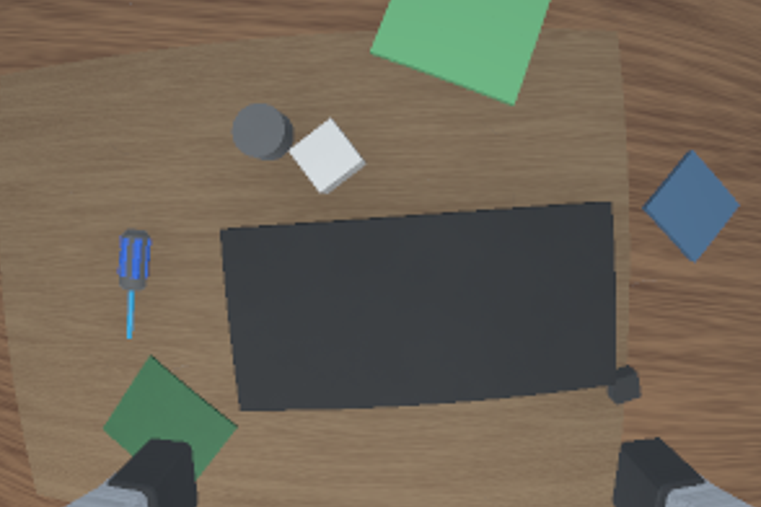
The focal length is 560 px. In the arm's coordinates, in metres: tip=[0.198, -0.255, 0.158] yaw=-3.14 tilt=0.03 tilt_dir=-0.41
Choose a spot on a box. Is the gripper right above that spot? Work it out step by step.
Box: at (423, 309)
Going straight down, the gripper lands at: (409, 301)
Offset right in the picture ≈ 0.009 m
Offset up in the picture ≈ -0.005 m
Picture right, in the arm's axes = (cos(yaw), sin(yaw)) = (cos(-3.14), sin(-3.14)) = (-1.000, -0.002)
Picture up, in the arm's axes = (-sin(yaw), cos(yaw)) = (0.002, -1.000)
Move = offset right · picture right + offset up · picture up = 0.009 · (-1.000, -0.002) + (-0.005) · (0.002, -1.000) = (-0.009, 0.005) m
Goal = tip + move = (0.198, -0.255) + (-0.009, 0.005) = (0.189, -0.250) m
Length of the move = √((-0.009)² + 0.005²) = 0.010 m
Lined up (within 0.02 m)? 0.010 < 0.02, so yes
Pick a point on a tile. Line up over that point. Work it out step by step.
Tile: at (464, 14)
Going straight down, the gripper lands at: (409, 301)
Offset right in the picture ≈ 0.037 m
Offset up in the picture ≈ 0.195 m
Picture right, in the arm's axes = (cos(yaw), sin(yaw)) = (cos(-3.14), sin(-3.14)) = (-1.000, -0.002)
Picture up, in the arm's axes = (-sin(yaw), cos(yaw)) = (0.002, -1.000)
Move = offset right · picture right + offset up · picture up = 0.037 · (-1.000, -0.002) + 0.195 · (0.002, -1.000) = (-0.037, -0.195) m
Goal = tip + move = (0.198, -0.255) + (-0.037, -0.195) = (0.161, -0.450) m
Length of the move = √((-0.037)² + (-0.195)²) = 0.198 m
Lined up to begin with (within 0.02 m)? 0.198 ≥ 0.02, so no
